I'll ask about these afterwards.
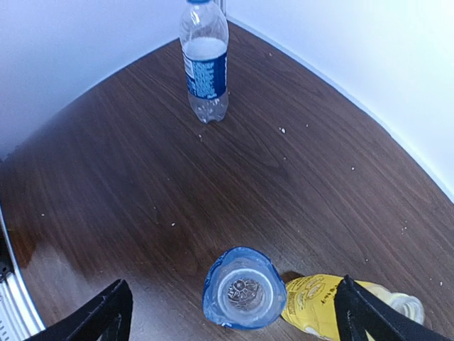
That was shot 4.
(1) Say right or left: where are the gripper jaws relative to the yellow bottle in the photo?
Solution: left
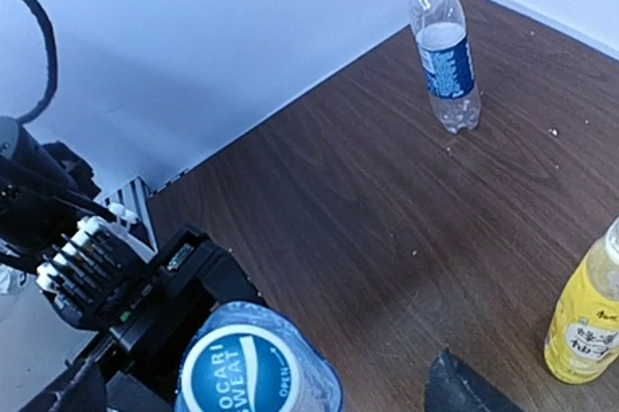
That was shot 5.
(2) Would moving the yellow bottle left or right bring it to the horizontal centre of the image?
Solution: left
